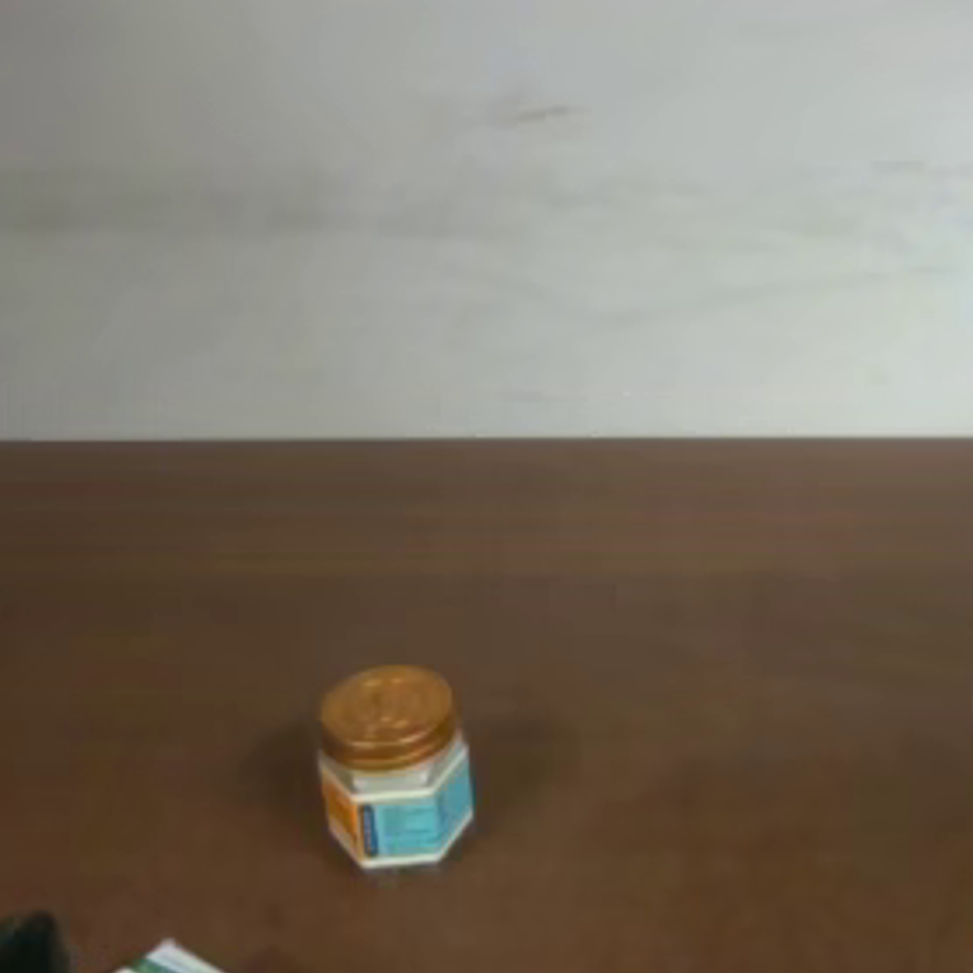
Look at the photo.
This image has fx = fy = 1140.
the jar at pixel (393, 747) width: 0.042 meters
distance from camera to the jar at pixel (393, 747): 0.323 meters
